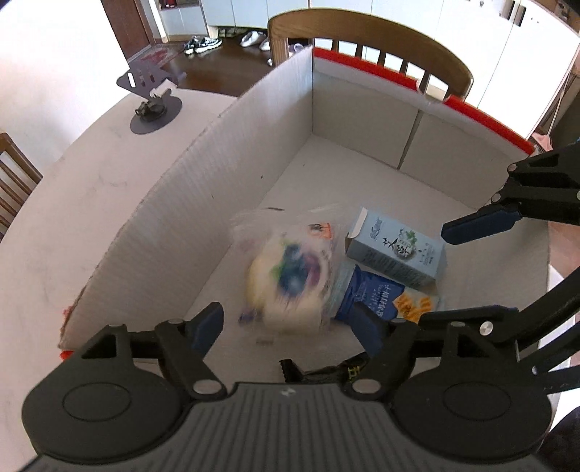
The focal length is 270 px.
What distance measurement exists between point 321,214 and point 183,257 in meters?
0.126

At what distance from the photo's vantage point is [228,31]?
6.074 ft

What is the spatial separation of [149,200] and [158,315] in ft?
0.287

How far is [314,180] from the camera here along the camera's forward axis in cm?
25.6

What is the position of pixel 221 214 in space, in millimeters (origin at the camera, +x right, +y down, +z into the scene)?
(-49, -21, 196)

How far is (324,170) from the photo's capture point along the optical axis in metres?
0.260

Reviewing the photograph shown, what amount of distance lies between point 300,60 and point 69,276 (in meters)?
0.320

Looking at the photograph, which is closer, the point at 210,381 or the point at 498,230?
the point at 210,381

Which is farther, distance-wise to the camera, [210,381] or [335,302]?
[335,302]

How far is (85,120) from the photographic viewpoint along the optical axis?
791 millimetres

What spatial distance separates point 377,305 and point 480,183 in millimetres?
154

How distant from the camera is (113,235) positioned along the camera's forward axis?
9.77 inches

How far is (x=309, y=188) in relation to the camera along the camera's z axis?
0.828 feet

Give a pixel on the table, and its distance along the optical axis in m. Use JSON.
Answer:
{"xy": [72, 203], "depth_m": 0.272}

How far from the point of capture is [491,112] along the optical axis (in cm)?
124.7

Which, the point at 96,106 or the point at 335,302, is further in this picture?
the point at 96,106

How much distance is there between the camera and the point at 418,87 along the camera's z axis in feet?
0.547

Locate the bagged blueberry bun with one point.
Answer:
(290, 280)

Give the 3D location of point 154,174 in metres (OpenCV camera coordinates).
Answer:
(-0.152, -0.078, 0.278)
